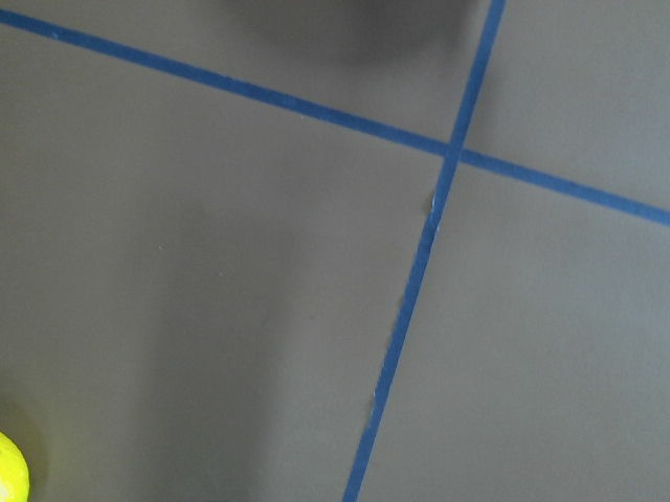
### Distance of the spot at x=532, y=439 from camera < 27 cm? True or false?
False

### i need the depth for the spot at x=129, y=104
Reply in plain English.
I'd estimate 33.8 cm.

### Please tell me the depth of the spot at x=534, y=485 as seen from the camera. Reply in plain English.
Its depth is about 34.6 cm.

